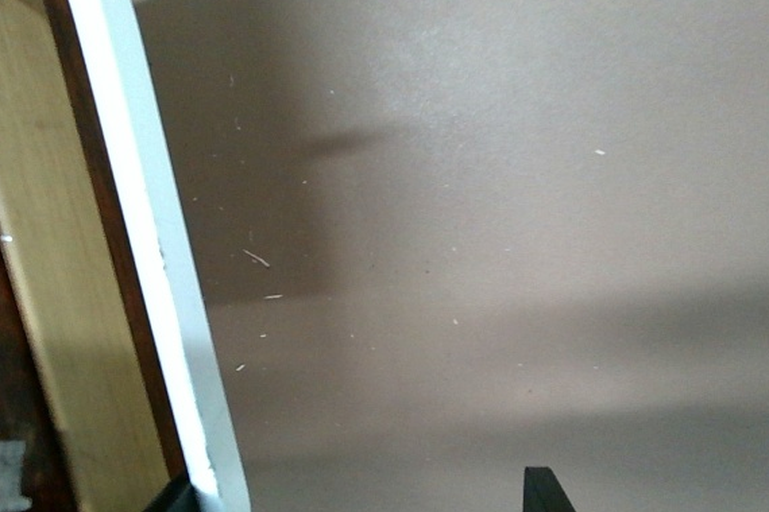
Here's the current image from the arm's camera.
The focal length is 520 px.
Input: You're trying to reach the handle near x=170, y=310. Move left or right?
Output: Left.
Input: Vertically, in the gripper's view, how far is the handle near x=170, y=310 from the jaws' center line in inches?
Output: 2.4 in up.
